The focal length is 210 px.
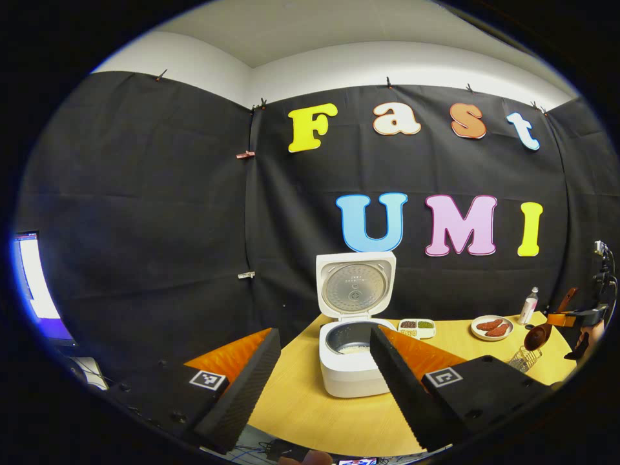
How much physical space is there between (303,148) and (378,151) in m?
0.39

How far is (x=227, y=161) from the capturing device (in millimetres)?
995

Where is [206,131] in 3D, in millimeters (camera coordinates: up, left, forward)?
(593, 539, 854)

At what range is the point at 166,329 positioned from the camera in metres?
0.64

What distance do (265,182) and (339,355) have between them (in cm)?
100.0

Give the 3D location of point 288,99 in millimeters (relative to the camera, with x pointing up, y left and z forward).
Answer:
(928, 141, 1018)

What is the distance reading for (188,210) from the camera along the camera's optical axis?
80.9cm

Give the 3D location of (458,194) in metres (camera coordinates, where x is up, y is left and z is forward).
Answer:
(0.198, -0.667, 0.743)

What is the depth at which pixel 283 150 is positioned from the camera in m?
1.05

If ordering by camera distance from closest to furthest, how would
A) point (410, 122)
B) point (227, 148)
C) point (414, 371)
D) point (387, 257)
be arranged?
point (414, 371) < point (387, 257) < point (410, 122) < point (227, 148)

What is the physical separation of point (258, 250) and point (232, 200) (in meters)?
0.34

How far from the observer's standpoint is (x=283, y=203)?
1063 millimetres

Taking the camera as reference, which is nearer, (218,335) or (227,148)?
(218,335)

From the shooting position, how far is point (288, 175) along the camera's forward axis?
1053 mm

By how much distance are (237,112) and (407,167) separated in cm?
104.0

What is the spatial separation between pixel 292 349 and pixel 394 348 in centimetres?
69.7

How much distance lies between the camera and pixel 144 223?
24.67 inches

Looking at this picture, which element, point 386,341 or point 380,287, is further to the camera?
point 380,287

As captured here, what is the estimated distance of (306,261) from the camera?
41.28 inches

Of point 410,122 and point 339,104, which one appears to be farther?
point 339,104

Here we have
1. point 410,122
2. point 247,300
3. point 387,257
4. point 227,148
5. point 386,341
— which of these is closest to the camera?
point 386,341

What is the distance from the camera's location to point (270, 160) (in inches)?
42.59

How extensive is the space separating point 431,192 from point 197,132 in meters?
1.17
